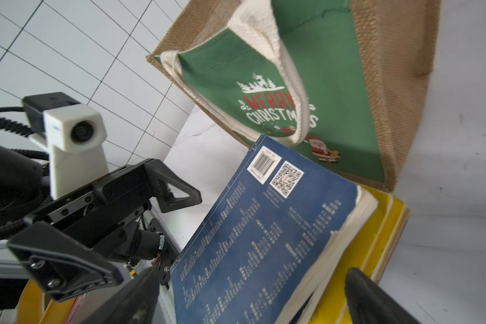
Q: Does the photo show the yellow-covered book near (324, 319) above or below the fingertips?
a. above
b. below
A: b
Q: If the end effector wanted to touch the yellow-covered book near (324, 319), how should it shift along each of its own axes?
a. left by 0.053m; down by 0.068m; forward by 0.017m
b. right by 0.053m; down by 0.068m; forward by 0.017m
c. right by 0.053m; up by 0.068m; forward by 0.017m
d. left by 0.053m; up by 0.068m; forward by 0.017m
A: b
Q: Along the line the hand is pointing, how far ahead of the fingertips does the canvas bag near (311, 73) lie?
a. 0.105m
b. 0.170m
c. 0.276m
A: a
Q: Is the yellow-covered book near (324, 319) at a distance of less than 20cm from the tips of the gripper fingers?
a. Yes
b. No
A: a
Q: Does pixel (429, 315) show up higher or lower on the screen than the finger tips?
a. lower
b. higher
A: a
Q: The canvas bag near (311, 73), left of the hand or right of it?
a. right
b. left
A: a
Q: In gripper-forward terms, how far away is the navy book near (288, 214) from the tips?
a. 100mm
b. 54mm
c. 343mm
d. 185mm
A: b
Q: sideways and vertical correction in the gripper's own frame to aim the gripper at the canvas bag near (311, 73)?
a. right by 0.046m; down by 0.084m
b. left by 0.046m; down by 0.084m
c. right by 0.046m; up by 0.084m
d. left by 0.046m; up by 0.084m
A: c
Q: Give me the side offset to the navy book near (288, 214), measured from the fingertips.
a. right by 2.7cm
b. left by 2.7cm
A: a
